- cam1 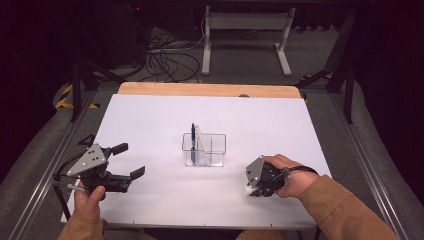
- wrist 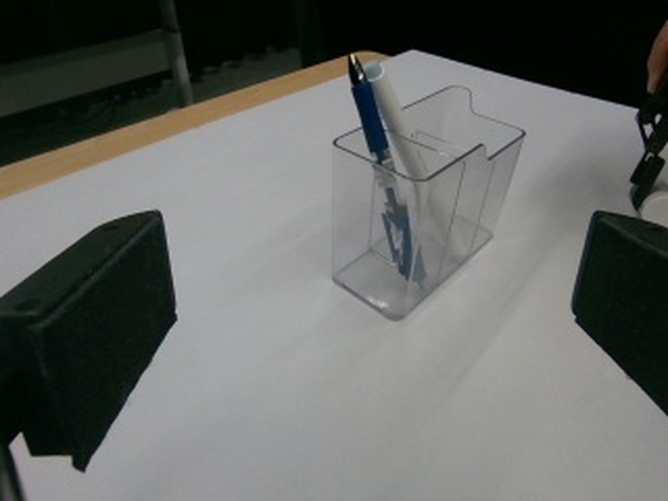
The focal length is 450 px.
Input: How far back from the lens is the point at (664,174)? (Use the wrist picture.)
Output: approximately 426 millimetres
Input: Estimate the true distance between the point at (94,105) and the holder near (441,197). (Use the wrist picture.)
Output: approximately 2266 millimetres
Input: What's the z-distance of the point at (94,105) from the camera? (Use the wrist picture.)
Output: approximately 2083 millimetres
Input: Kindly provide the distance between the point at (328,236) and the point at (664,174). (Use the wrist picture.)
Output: approximately 336 millimetres
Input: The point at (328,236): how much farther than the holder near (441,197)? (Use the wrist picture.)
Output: approximately 109 millimetres
